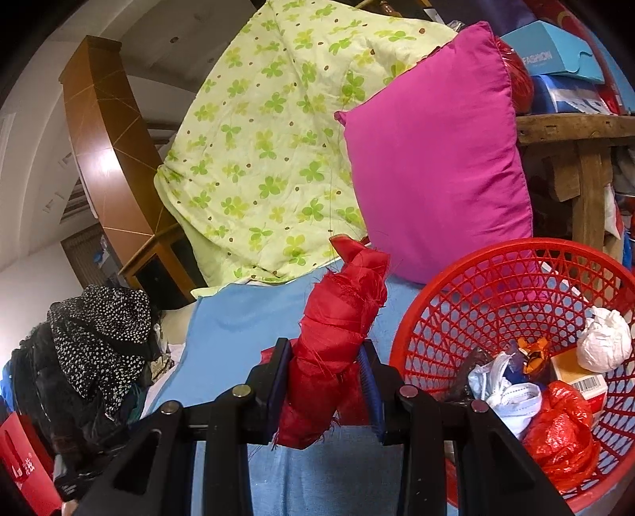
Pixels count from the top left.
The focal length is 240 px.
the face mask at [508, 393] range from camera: 12 cm
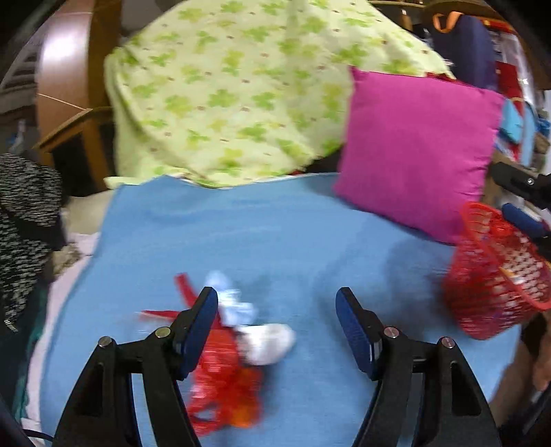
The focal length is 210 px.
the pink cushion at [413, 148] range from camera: 32 cm
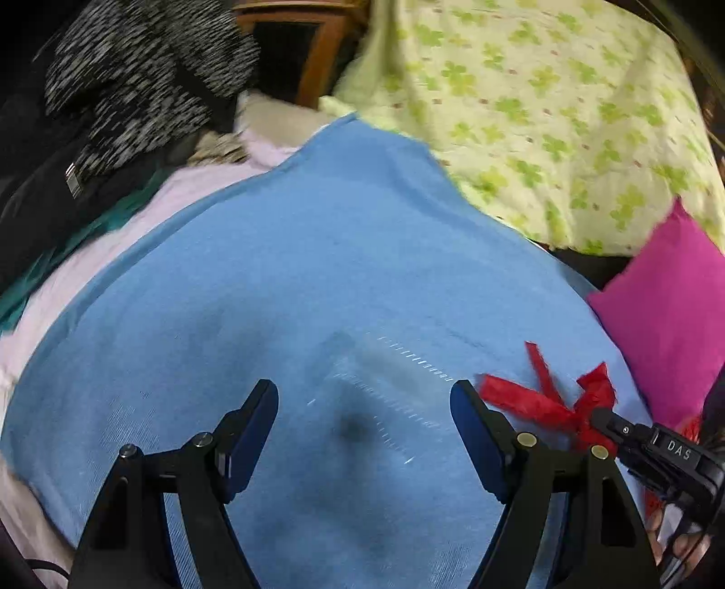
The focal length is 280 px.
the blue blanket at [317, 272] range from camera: 26 cm
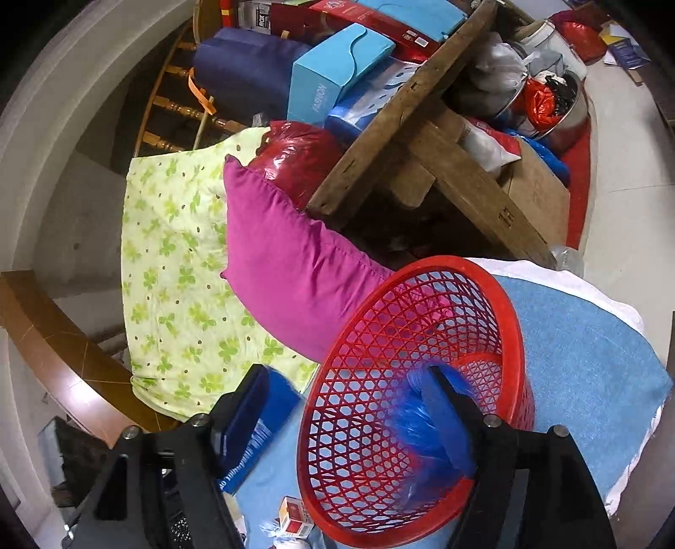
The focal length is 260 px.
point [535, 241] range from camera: 47 cm
